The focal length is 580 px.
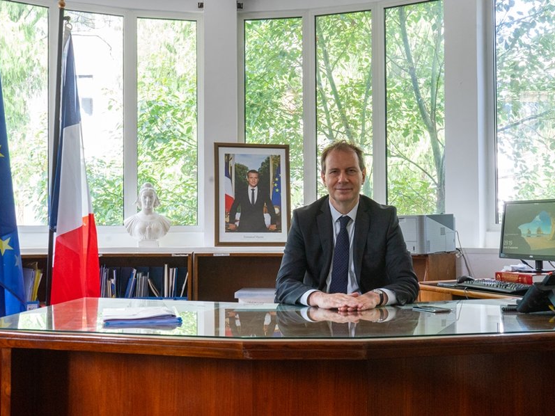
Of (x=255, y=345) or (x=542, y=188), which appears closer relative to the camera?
(x=255, y=345)

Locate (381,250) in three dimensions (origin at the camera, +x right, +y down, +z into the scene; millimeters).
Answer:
(410, 168, 2265)

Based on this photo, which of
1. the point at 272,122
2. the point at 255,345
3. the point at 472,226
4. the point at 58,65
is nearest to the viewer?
the point at 255,345

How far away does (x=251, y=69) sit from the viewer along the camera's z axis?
189 inches

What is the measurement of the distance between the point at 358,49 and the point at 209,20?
1.21 m

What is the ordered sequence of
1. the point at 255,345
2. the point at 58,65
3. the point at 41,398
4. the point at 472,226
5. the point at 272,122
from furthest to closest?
the point at 272,122
the point at 472,226
the point at 58,65
the point at 41,398
the point at 255,345

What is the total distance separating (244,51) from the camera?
4810 millimetres

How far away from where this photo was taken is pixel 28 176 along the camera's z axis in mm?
4385

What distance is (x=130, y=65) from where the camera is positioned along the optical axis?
469 centimetres

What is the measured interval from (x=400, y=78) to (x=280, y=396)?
11.6 ft

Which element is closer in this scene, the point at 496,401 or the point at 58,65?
the point at 496,401

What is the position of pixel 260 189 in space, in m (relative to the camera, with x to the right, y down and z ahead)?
(-0.13, -0.14, 4.40)

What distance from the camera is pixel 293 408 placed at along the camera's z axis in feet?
4.75

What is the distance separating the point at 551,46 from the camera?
384 cm

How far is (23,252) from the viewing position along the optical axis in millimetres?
3785

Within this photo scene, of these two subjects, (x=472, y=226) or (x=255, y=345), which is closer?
(x=255, y=345)

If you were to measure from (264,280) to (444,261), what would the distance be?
1399mm

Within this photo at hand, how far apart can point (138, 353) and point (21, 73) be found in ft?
11.6

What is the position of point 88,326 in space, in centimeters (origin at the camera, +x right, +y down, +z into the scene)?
(-51, 32, 158)

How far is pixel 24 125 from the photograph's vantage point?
4.39m

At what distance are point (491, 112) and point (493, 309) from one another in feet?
8.60

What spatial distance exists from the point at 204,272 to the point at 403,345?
3.23m

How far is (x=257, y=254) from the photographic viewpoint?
13.4 feet
